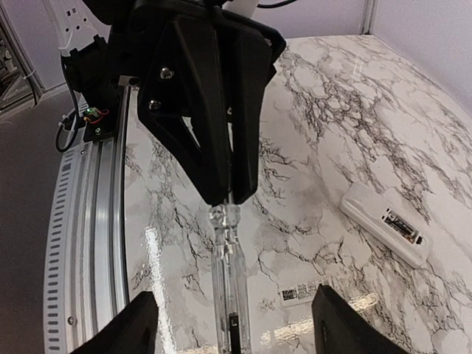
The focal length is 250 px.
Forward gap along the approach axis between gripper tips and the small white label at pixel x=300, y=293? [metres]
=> About 0.096 m.
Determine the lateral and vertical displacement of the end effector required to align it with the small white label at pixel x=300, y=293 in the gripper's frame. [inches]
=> Right 2.8 in, down 4.9 in.
